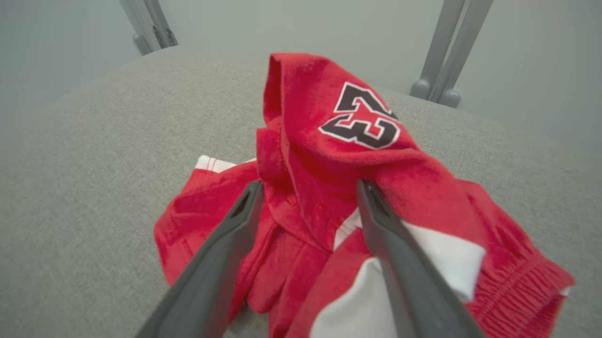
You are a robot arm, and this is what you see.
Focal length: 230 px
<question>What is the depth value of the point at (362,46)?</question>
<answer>That's 22.3 in.</answer>
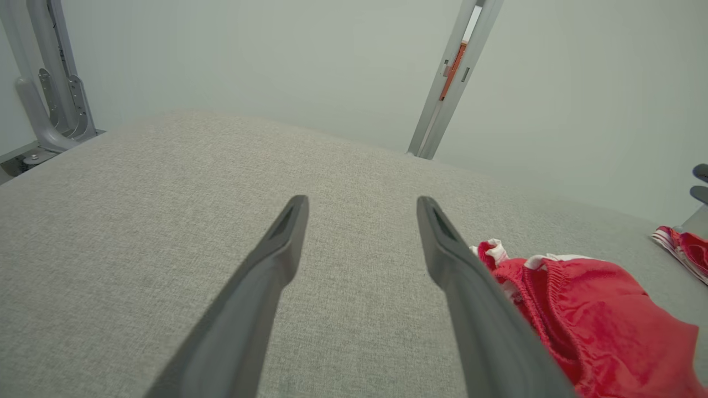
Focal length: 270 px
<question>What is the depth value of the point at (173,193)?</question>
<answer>That's 10.2 in.</answer>
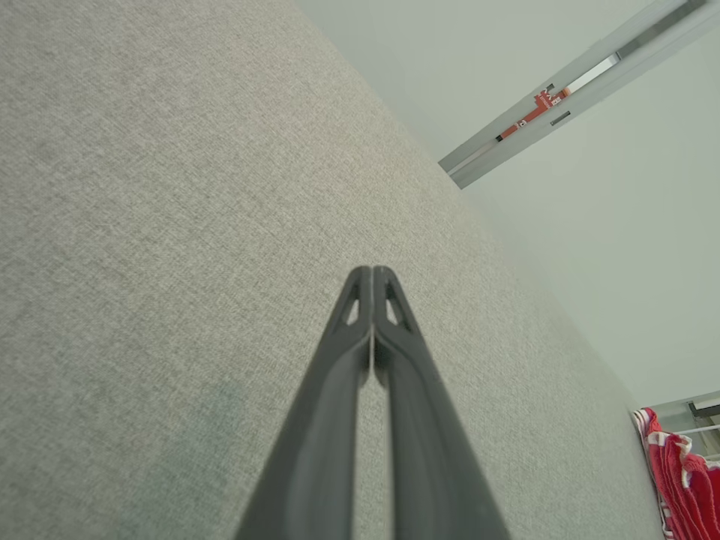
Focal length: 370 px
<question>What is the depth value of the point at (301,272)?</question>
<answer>That's 7.7 in.</answer>
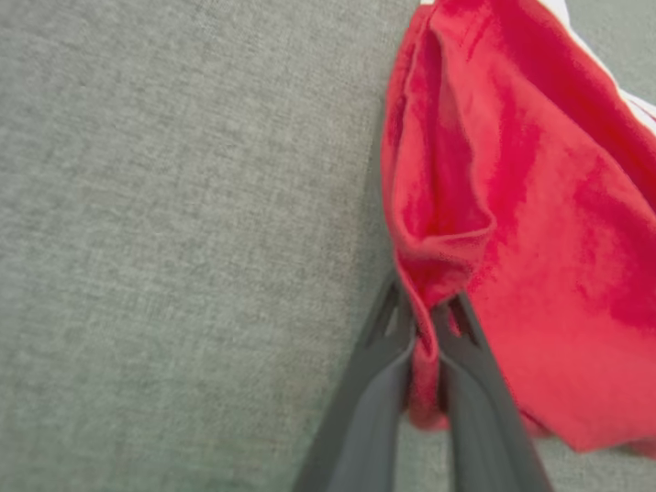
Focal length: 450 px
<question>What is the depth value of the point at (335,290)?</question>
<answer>That's 4.6 in.</answer>
